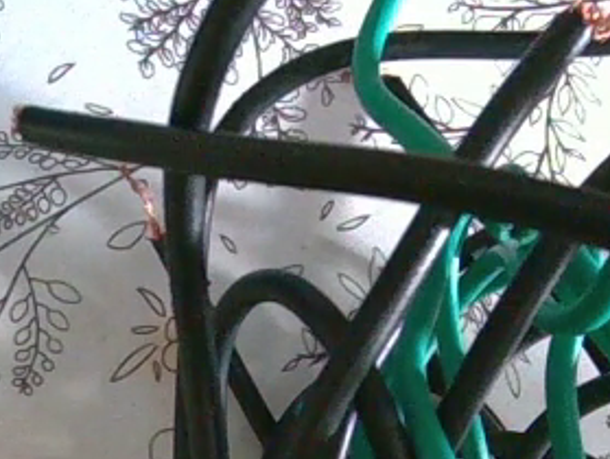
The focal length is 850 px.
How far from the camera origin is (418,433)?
0.080 metres

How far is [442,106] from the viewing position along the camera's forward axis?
14.5 centimetres

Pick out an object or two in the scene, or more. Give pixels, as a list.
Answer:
- black cable [200,370]

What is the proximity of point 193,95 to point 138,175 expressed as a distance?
2.02 inches

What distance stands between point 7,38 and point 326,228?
55 mm

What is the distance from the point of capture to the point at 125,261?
118mm

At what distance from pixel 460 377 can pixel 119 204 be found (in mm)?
60

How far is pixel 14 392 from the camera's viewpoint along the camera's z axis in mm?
106

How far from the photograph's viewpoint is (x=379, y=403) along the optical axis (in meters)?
0.080

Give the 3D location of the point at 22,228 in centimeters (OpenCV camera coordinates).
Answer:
(-3.9, 0.0, 11.5)

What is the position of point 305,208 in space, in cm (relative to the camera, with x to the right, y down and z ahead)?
(0.0, -0.3, 13.0)

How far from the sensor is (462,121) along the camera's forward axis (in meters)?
0.146

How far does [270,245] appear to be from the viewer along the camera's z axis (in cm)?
12.6

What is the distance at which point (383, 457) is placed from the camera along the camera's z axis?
0.080 metres
